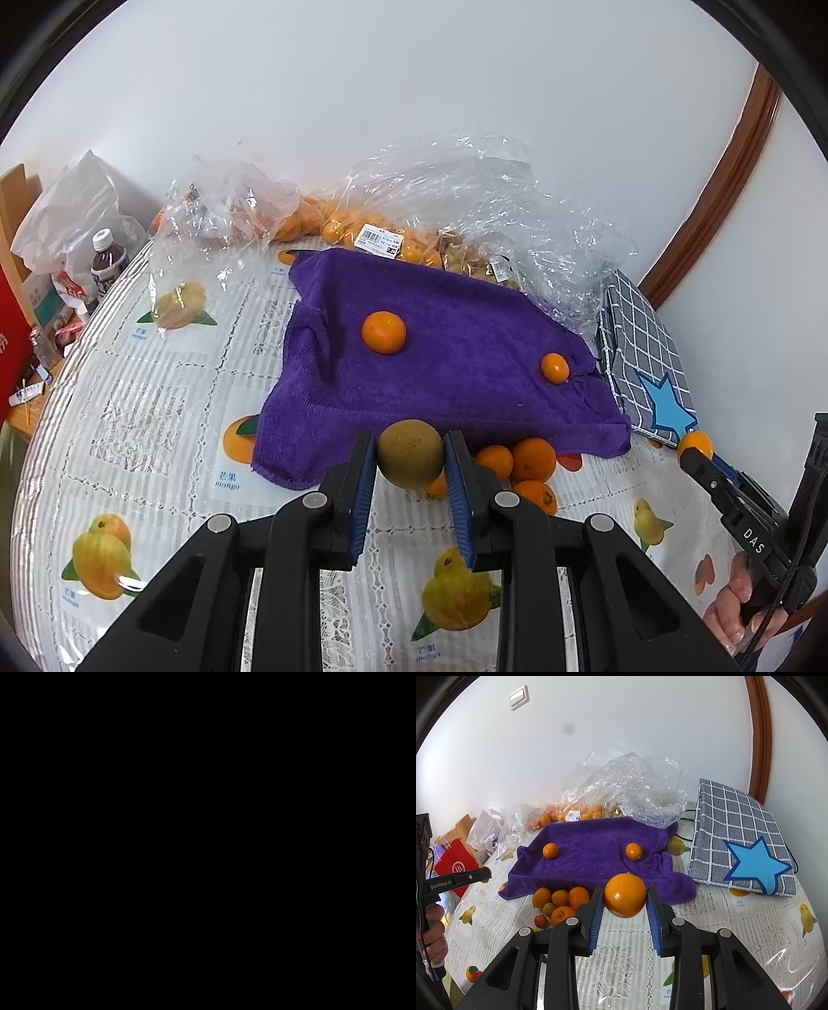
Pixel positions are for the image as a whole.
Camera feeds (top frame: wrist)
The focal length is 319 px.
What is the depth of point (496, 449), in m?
0.23
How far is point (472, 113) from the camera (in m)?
0.35
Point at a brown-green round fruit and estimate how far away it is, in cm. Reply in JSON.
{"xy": [409, 453], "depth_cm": 11.1}
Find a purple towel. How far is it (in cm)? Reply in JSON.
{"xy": [440, 363], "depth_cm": 31.1}
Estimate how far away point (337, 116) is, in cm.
34.0
